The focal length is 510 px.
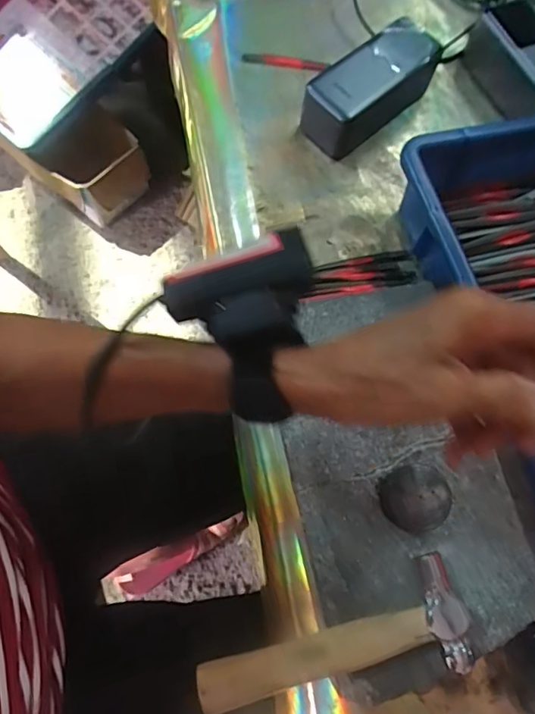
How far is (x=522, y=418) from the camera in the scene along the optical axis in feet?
0.736

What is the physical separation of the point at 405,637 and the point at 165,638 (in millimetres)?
231

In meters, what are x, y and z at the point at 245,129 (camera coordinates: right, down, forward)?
(-0.021, -0.209, 0.473)

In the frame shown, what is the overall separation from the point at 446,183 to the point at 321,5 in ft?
0.808

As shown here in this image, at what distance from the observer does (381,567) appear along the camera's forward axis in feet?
1.011

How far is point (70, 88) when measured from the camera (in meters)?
0.927

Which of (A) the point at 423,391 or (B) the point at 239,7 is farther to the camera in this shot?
(B) the point at 239,7

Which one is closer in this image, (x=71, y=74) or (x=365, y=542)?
(x=365, y=542)

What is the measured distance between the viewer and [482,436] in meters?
0.242

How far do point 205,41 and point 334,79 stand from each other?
0.163 m

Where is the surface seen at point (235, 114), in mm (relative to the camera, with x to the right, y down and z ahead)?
(-30, -225, 478)

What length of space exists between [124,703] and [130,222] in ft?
2.732

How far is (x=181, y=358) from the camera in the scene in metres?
0.242

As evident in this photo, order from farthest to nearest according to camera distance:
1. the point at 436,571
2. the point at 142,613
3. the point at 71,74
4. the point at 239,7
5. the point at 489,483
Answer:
the point at 71,74 → the point at 239,7 → the point at 142,613 → the point at 489,483 → the point at 436,571

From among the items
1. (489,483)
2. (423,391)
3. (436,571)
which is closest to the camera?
(423,391)

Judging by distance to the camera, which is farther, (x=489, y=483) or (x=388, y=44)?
(x=388, y=44)

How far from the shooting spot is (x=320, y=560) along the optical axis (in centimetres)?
30.7

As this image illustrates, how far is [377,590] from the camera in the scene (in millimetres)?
303

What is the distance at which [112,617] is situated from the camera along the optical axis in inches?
17.02

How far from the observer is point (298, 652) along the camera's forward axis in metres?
0.281

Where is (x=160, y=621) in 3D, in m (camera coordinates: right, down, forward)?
(-0.091, 0.223, 0.434)

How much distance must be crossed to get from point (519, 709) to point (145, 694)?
0.274 meters

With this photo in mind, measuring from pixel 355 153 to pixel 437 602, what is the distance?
37.2 cm
